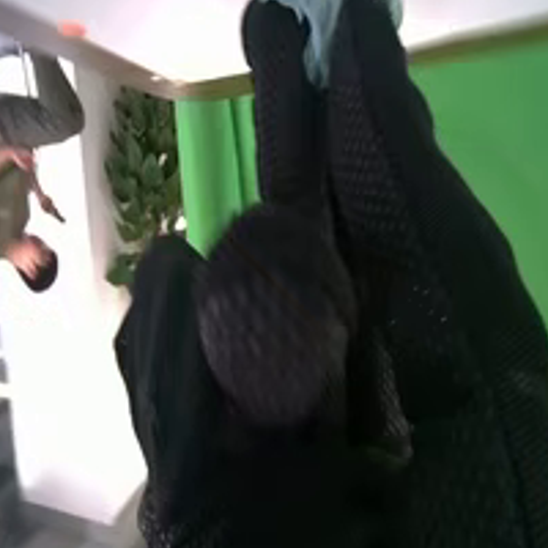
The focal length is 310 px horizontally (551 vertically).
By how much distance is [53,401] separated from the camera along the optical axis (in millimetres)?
2749

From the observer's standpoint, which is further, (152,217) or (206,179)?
(152,217)

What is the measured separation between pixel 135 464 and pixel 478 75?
2913mm

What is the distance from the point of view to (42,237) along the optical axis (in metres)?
2.330

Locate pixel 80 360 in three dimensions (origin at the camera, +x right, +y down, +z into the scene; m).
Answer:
(-1.652, 0.416, 2.653)

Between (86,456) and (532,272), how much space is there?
319.2cm

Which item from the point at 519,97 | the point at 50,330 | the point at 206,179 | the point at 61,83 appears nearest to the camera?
the point at 519,97

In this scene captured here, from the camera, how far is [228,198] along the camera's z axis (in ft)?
4.186

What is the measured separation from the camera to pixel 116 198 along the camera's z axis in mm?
2699

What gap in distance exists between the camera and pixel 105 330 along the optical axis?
263.7cm

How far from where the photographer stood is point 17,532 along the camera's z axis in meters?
2.818

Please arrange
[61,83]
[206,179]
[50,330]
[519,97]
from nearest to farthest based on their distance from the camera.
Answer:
[519,97] → [206,179] → [61,83] → [50,330]

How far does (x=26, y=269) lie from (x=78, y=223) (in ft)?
1.591

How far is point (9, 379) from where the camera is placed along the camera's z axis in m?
2.806

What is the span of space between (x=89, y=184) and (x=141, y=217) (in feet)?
1.341

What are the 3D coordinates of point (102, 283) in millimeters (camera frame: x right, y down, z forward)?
(-1438, 46, 2612)

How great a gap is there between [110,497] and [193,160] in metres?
2.320

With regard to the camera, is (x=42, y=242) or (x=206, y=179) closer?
(x=206, y=179)

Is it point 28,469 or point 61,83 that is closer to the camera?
point 61,83

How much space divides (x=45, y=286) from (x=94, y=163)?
660 mm

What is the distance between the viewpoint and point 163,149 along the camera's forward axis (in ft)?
8.795

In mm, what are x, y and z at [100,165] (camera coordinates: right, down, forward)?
(-1427, -499, 2555)

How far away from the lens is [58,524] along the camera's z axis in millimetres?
2882
